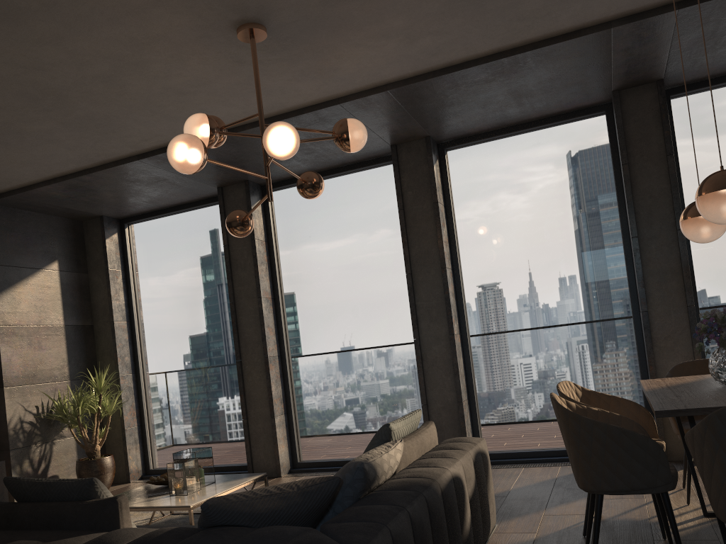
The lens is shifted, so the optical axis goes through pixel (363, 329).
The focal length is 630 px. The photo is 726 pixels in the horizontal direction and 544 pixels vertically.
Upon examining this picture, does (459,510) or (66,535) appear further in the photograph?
(459,510)

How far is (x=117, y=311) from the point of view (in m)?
7.06

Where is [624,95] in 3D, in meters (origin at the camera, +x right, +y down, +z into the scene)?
(2.11, -1.89, 5.06)

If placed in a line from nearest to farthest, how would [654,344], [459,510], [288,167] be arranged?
[459,510]
[654,344]
[288,167]

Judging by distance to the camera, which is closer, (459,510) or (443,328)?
(459,510)

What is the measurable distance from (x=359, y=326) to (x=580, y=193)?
238 centimetres

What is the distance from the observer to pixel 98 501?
246 centimetres

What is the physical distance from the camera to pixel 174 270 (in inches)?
277

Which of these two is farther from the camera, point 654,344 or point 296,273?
point 296,273

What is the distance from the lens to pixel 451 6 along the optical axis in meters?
3.60

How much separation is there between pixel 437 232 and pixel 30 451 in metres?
4.50

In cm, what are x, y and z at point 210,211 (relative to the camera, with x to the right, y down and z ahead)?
(-167, -129, 686)

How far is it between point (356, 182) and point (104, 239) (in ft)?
9.81

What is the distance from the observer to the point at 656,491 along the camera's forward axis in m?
2.72

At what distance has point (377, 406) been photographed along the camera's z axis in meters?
6.16

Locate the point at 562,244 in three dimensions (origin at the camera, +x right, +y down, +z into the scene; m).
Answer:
(1.75, -0.75, 5.50)

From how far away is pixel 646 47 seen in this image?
4.32m

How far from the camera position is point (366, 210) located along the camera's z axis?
619 centimetres

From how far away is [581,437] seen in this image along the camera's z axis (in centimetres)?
280

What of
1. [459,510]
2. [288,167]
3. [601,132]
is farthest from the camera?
[288,167]

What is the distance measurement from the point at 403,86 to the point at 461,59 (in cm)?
45

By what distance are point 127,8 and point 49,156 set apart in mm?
2388

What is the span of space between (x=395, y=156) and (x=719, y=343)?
3.51 meters
